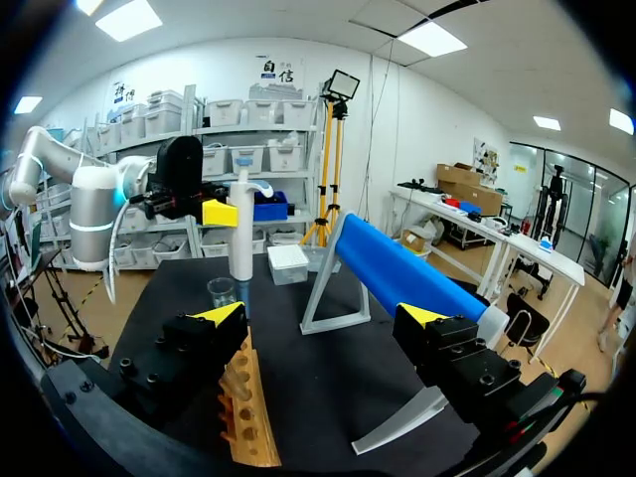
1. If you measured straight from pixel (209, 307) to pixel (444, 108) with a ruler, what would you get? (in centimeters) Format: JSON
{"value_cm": 382.6}
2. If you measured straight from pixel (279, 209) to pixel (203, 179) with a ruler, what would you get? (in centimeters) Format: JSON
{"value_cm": 73.1}
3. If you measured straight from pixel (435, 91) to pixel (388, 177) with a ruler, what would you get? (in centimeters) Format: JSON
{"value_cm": 176.4}
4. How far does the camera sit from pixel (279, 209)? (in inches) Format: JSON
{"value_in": 70.6}
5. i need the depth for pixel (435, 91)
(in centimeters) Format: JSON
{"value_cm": 241.6}
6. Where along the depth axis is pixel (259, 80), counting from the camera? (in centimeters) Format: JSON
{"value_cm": 179.2}
